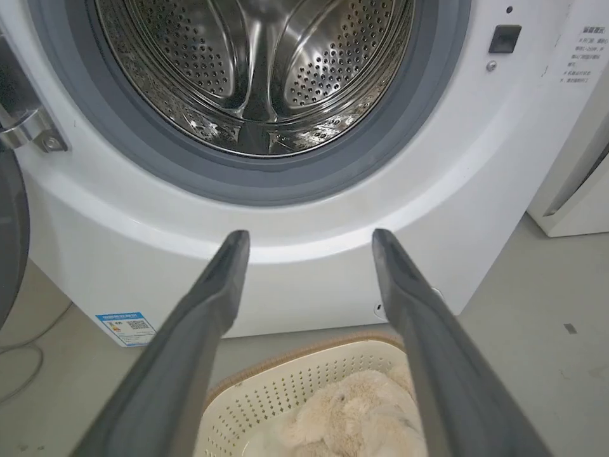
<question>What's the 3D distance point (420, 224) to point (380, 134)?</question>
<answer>About 0.125 m, straight-line.</answer>
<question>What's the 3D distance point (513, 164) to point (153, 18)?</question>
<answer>About 0.633 m, straight-line.</answer>
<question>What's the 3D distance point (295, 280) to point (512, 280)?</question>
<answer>About 0.501 m, straight-line.</answer>
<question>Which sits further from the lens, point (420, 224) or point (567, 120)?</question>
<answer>Point (420, 224), I'd say.</answer>
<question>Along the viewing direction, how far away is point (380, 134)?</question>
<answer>0.323 m or so.</answer>
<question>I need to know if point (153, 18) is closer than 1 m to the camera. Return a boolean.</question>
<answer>true</answer>
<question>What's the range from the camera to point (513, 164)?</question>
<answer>0.320 m.</answer>
